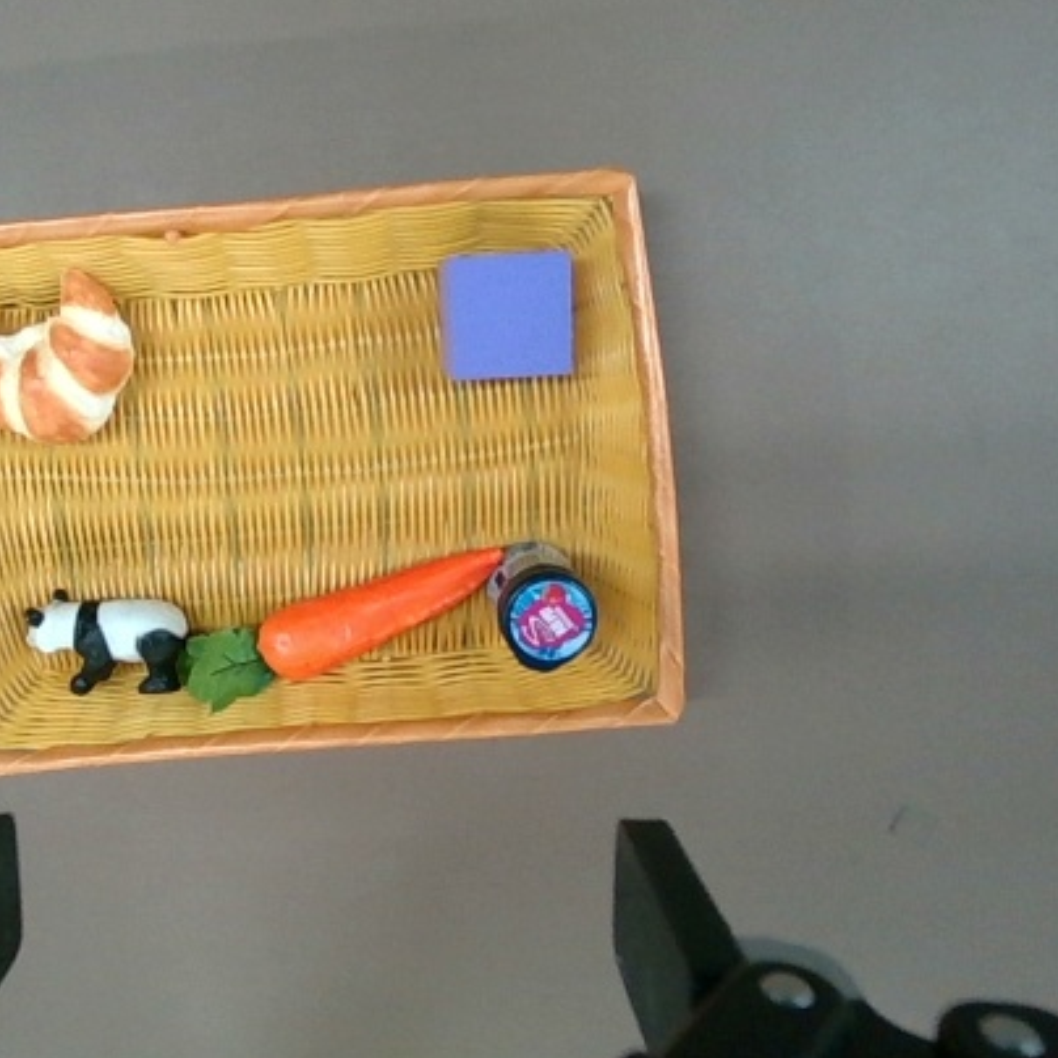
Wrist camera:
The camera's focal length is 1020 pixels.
Tell me which is smaller in real life, the basket @ (294, 451) or the purple cube @ (509, 315).
A. the purple cube
B. the basket
Answer: A
From the camera's view, to reach the purple cube @ (509, 315), which way must the basket @ (294, 451) travel horizontally?
A. right
B. left
Answer: A
